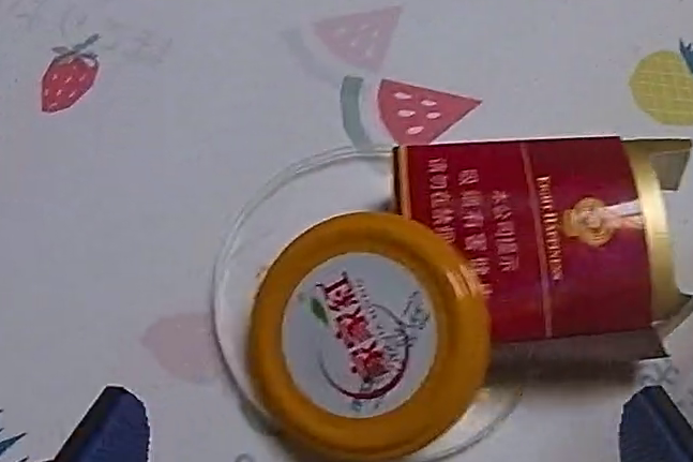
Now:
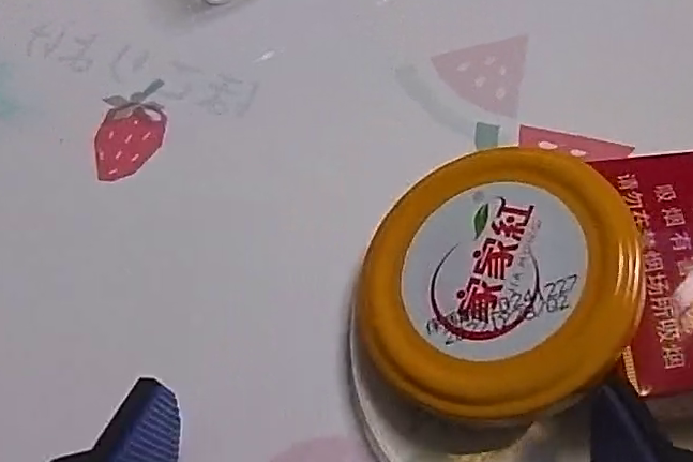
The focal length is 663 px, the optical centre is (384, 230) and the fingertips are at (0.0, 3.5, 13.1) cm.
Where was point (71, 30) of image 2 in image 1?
out of view
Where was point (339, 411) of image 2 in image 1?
[204, 296]
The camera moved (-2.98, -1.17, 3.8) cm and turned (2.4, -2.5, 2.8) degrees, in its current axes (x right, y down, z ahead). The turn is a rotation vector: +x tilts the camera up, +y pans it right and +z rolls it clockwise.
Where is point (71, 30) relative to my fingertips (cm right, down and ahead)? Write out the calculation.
Match in image 1: out of view, so can't triangulate
Depth ~ 17.9 cm
Right of the camera ~ -9.5 cm
Down from the camera ~ -6.1 cm
Offset = (right, down, depth) - fingertips = (-9.5, -6.1, 17.9) - (0.0, 3.5, 13.1) = (-9.5, -9.6, 4.8) cm
Between the fingers? no
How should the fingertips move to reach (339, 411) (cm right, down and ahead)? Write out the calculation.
Match in image 1: (204, 296)
Lens distortion: small
With the camera's turn undone = (204, 296) rotated by (-2.4, 2.5, -2.8) degrees = (238, 331)
Parallax in x = 238 - 339 = -101 px
Pixels from centre = 238 - 384 = -146 px
Depth = (focal length * move right - pixels from centre * move ahead) / parallax = (663 * (-2.98) - (-146) * 3.8) / (-101) = (-1975.74 - (-554.8)) / (-101) = -1420.94 / (-101) = 14.1 cm
Right of the camera = (x - centre x) * depth / focal length = (339 - 384) * 14.1 / 663 = -1.0 cm
Down from the camera = (y - centre y) * depth / focal length = (411 - 230) * 14.1 / 663 = 3.8 cm
Offset = (right, down, depth) - fingertips = (-1.0, 3.8, 14.1) - (0.0, 3.5, 13.1) = (-1.0, 0.3, 1.0) cm
Between the fingers? maybe
